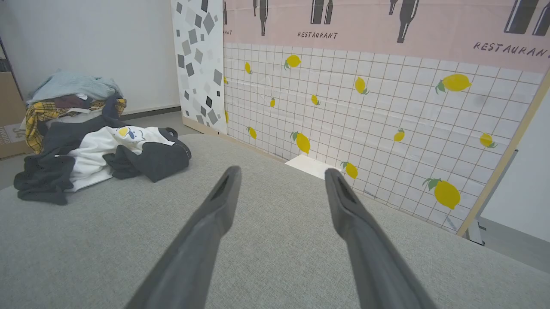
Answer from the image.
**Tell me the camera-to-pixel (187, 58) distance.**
approximately 1378 millimeters

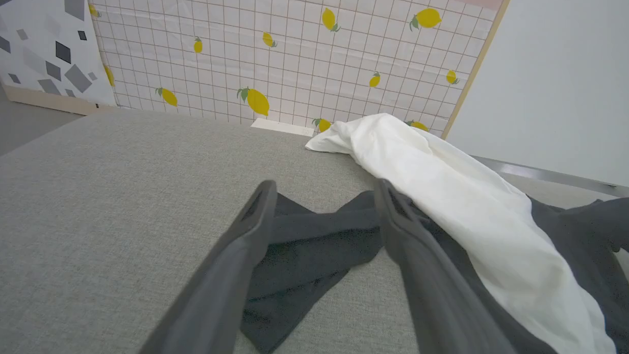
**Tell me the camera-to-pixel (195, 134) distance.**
approximately 359 millimeters

